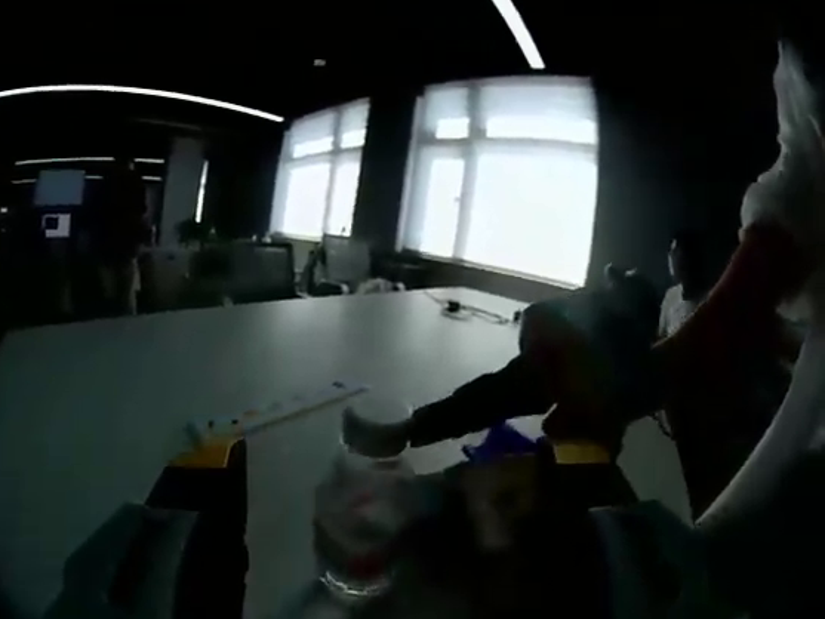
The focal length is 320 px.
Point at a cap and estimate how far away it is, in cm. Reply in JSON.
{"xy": [375, 427], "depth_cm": 12.7}
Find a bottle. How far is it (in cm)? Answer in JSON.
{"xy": [366, 493], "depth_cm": 13.0}
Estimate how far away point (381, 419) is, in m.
0.131
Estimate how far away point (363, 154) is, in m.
3.149
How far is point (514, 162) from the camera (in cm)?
220.3
